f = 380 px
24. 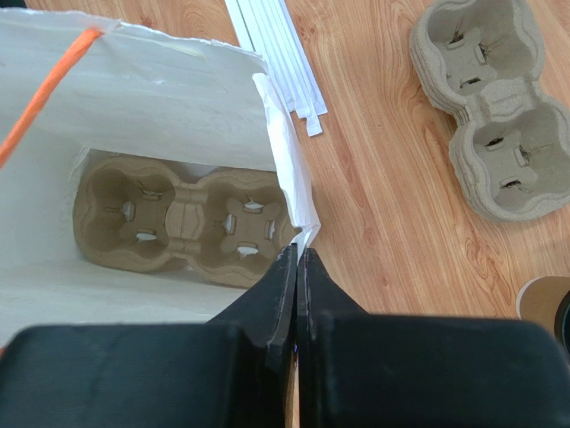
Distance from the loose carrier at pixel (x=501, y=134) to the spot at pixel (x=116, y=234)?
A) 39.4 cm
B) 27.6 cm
A

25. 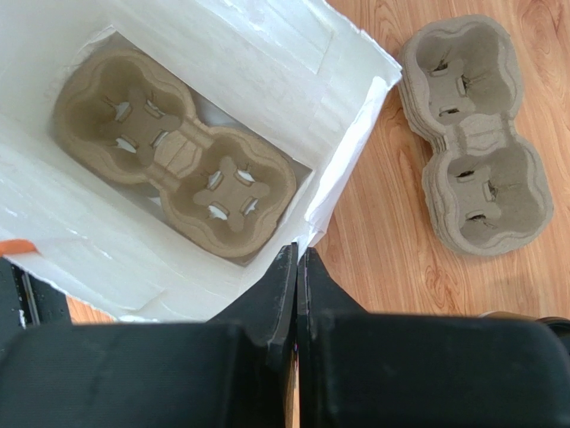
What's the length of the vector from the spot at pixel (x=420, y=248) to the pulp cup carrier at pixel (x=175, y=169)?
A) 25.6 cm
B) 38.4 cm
A

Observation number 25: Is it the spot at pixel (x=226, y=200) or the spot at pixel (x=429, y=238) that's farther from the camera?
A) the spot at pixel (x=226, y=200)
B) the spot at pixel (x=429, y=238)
B

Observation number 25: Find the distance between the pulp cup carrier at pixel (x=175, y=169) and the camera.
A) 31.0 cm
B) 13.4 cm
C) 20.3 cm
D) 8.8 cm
A

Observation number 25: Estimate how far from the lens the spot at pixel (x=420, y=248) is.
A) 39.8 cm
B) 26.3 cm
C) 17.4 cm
A

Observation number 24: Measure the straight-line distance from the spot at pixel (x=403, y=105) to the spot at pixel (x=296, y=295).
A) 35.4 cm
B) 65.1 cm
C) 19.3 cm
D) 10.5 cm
A

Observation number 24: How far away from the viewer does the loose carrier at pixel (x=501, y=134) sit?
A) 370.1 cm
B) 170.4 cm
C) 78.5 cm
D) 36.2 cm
D

